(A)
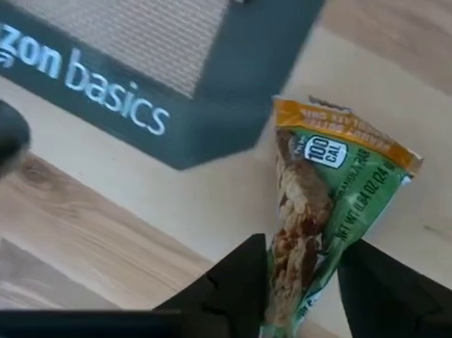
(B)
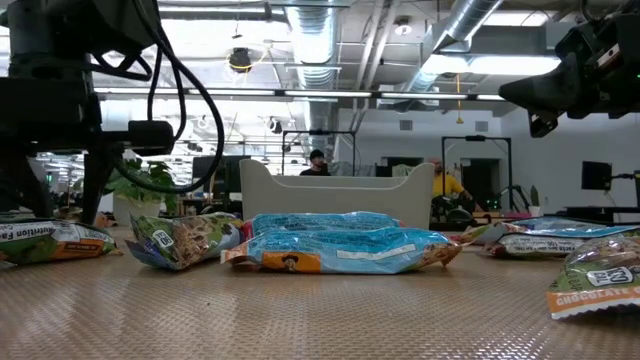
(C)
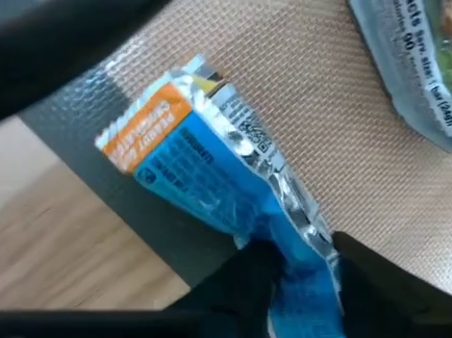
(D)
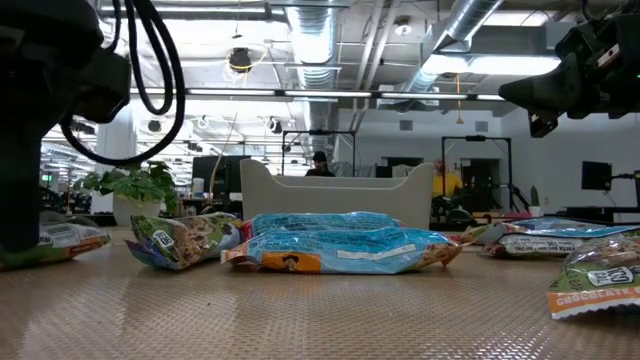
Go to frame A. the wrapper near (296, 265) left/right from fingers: 4 millimeters left
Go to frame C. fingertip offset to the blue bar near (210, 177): 26 millimeters left / 30 millimeters up / 17 millimeters back
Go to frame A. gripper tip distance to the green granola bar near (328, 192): 25 millimeters
